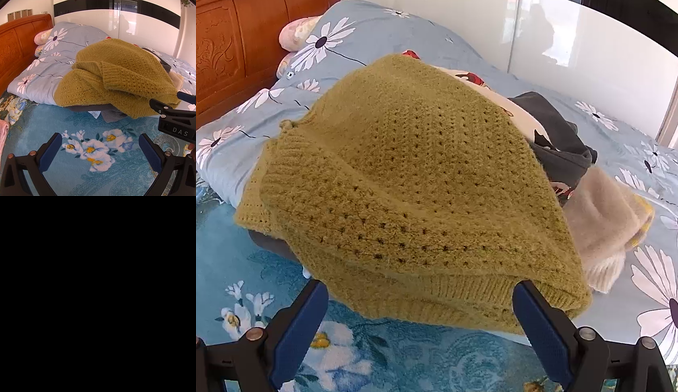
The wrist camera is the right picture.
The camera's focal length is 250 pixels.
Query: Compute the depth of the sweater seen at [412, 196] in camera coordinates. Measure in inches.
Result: Approx. 6.6 in
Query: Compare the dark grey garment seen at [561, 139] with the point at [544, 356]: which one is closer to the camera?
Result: The point at [544, 356]
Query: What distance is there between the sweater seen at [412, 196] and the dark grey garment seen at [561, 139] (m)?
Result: Approx. 0.200 m
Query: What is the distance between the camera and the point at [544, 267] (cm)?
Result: Approx. 14.5 cm
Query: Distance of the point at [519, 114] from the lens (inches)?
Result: Approx. 8.4 in
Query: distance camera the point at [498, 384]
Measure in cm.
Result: Approx. 20.0 cm
